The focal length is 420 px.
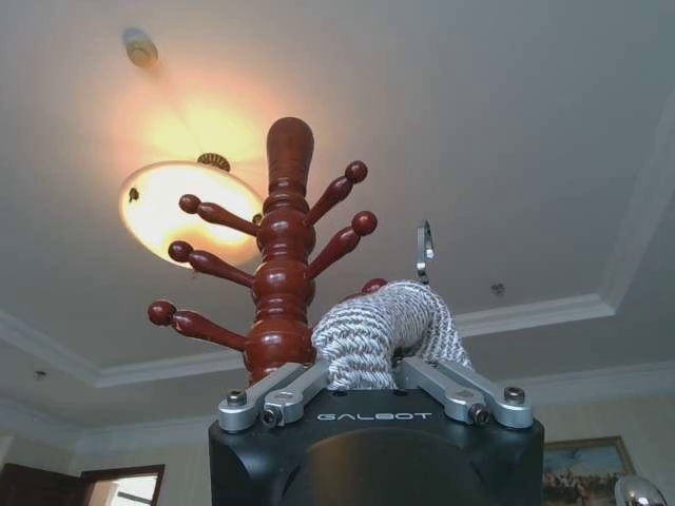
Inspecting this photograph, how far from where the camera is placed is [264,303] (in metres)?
0.52

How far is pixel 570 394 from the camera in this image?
10.570ft

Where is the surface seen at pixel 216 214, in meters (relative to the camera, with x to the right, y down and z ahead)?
(-0.166, -0.060, 0.563)

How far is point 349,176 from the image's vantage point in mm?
552

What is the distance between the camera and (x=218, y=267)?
0.53 meters

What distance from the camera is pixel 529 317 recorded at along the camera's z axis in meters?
2.66

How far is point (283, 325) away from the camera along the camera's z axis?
1.598 feet

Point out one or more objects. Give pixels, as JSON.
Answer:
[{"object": "knit", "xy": [380, 335]}, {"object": "reddish wooden pole", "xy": [283, 274]}]

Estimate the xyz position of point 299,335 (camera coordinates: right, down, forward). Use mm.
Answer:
(-47, 89, 480)

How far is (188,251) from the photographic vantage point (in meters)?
0.53

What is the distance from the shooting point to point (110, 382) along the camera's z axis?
3.16m
